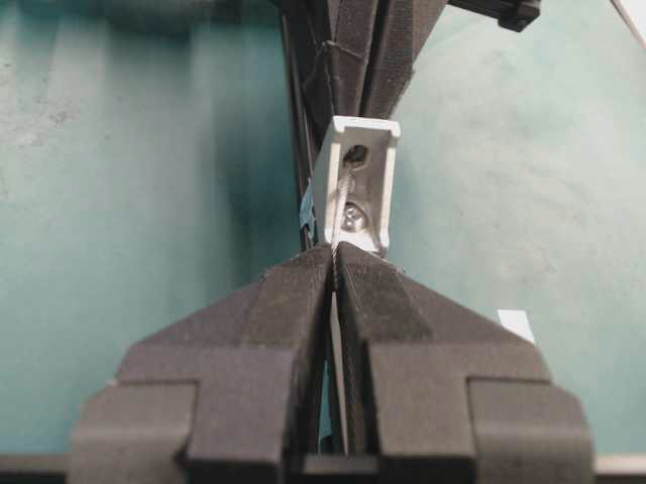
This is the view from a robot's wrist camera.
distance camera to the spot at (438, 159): 27 centimetres.
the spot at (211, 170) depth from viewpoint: 24 centimetres.
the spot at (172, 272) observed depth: 15 centimetres.
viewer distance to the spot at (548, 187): 27 centimetres.
